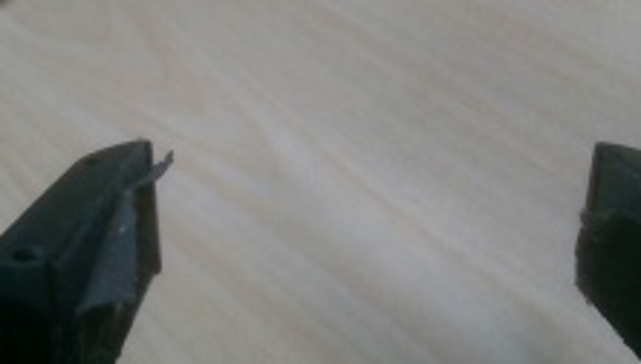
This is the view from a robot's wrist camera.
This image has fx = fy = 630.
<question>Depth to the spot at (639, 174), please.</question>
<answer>Approximately 83 millimetres</answer>
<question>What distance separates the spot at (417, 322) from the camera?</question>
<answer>Approximately 133 millimetres</answer>
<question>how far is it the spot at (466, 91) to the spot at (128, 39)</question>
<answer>Approximately 100 millimetres</answer>
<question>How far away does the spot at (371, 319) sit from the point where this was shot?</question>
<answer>Approximately 135 millimetres</answer>
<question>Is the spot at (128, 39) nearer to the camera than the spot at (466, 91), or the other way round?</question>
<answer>The spot at (466, 91)</answer>
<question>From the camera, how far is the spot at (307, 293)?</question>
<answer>Approximately 140 millimetres</answer>
